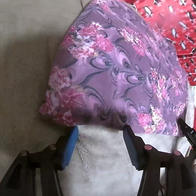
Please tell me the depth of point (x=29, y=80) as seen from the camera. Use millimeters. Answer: About 85 millimeters
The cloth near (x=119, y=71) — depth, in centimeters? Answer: About 12.2 centimeters
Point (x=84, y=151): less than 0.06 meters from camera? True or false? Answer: False
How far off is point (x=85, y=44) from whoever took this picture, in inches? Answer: About 4.1 inches
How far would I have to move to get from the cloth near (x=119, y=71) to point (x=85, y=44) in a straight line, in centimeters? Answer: About 5.2 centimeters
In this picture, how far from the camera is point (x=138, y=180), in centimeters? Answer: About 14.0 centimeters
